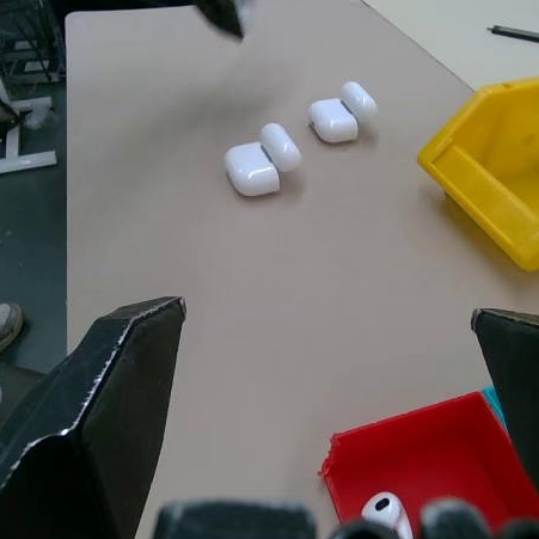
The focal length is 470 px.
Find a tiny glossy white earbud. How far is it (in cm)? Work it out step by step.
Pixel: (335, 118)
Opposite edges: (315, 132), (372, 98)
Size in pixels = √((372 − 315)² + (132 − 98)²) = 66 px
Real size ≈ 5.1 cm
Distance from the camera = focal length × real size / size in pixels = 470 × 5.1 / 66 = 36.3 cm
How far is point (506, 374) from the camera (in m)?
0.09
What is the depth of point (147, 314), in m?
0.08
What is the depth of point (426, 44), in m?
0.52
